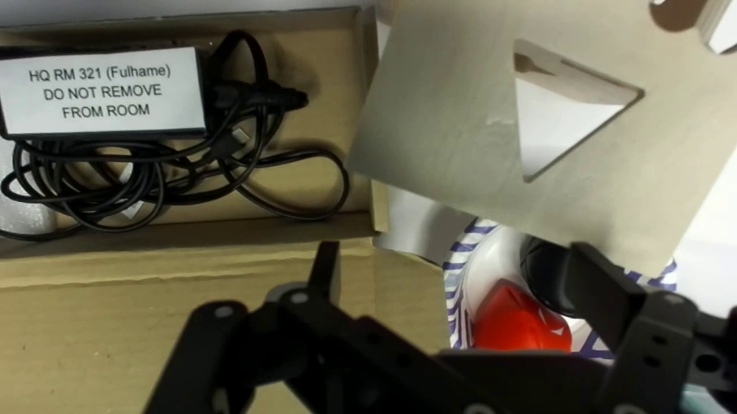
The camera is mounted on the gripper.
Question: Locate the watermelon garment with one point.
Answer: I can't see the watermelon garment here.

Question: Locate a labelled power brick and estimate the distance from the camera (millimeters).
Answer: 103,94, 213 millimetres

Question: Give a pixel on a blue-striped bowl, and its distance along the optical axis in millimeters.
Answer: 458,273, 259 millimetres

